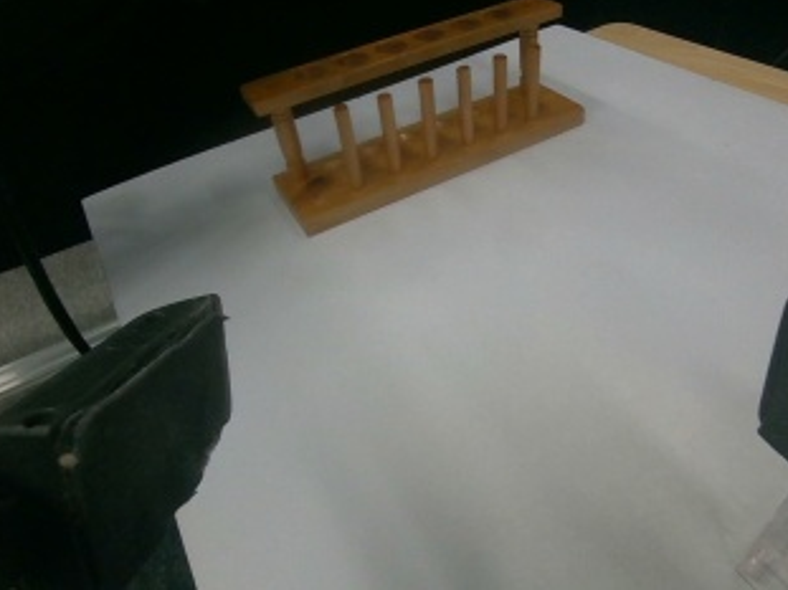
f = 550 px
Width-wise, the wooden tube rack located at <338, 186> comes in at 10 centimetres.
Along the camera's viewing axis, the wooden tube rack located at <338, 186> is 39 centimetres out.
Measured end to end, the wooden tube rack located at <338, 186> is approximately 20 centimetres.
